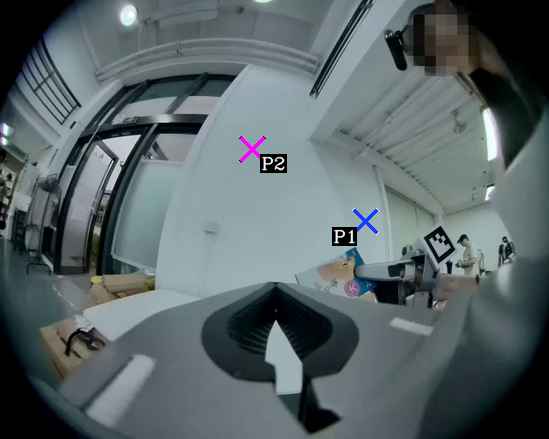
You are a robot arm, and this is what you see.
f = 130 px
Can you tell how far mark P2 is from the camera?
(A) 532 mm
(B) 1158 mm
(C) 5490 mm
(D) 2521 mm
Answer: B
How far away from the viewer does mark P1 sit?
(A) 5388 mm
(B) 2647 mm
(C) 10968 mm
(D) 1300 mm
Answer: D
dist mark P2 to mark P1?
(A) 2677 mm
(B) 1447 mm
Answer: B
